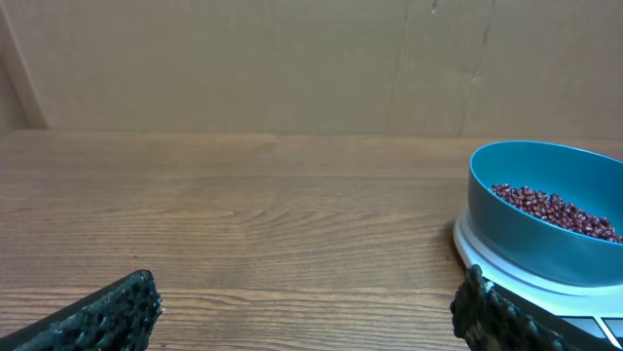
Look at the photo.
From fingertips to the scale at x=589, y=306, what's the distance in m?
0.288

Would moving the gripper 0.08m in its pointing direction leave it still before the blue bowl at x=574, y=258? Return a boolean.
True

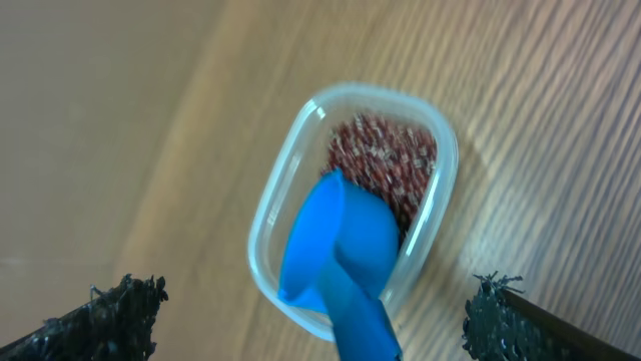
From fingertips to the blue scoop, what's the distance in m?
0.073

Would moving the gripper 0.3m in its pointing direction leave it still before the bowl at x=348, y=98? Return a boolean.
False

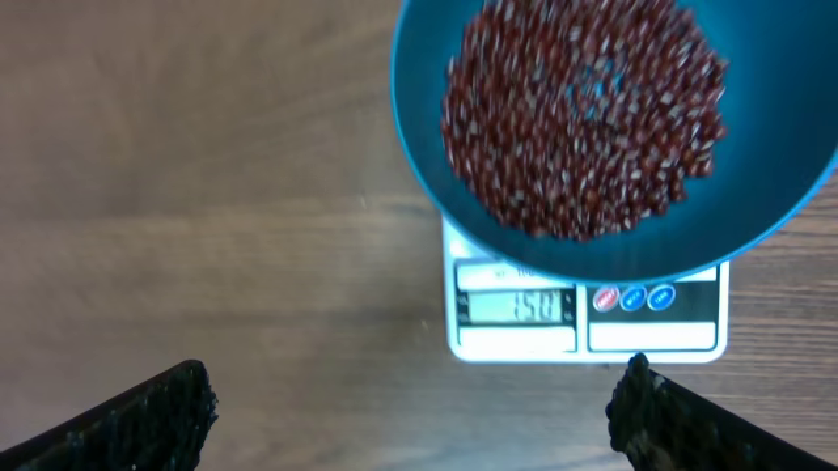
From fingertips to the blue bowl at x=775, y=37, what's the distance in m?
0.204

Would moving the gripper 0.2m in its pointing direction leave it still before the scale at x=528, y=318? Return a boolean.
False

